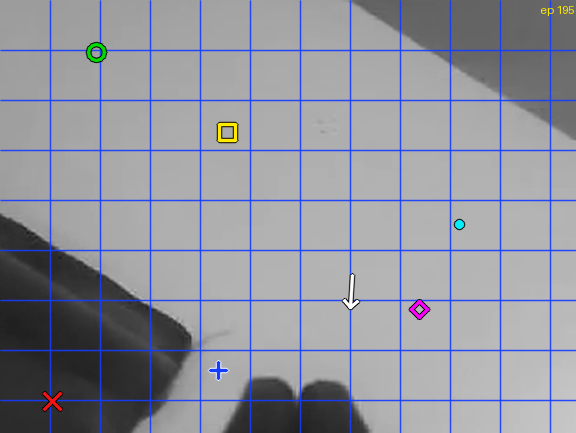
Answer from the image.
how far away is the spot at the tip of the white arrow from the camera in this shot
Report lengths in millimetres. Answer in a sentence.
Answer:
Measured from the camera, the spot at the tip of the white arrow is 426 mm away.
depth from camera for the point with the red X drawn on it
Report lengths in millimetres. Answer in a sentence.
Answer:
Looking through the camera, the point with the red X drawn on it is about 357 mm away.
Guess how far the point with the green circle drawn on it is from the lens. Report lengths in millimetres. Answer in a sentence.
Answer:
The distance between the camera and the point with the green circle drawn on it comes out to 456 mm.
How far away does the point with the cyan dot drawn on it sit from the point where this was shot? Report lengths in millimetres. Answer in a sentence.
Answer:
The range from the camera to the point with the cyan dot drawn on it is 465 mm.
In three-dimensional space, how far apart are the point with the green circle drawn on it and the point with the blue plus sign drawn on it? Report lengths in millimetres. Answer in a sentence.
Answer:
Measured in 3D, the distance from the point with the green circle drawn on it to the point with the blue plus sign drawn on it is 180 mm.
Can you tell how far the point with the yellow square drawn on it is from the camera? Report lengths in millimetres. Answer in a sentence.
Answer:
Looking through the camera, the point with the yellow square drawn on it is about 454 mm away.
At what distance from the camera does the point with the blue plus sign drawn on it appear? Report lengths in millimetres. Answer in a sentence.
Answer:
The point with the blue plus sign drawn on it lies at roughly 395 mm from the camera.
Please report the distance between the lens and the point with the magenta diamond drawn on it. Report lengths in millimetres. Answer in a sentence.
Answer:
The depth at the point with the magenta diamond drawn on it is 435 mm.
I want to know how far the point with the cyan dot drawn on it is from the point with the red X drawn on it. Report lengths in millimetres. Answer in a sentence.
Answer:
The point with the red X drawn on it lies at a distance from the point with the cyan dot drawn on it of about 228 mm.
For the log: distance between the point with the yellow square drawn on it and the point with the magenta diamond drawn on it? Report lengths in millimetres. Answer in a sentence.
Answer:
Taking depth into account, the point with the yellow square drawn on it and the point with the magenta diamond drawn on it are 134 mm apart.
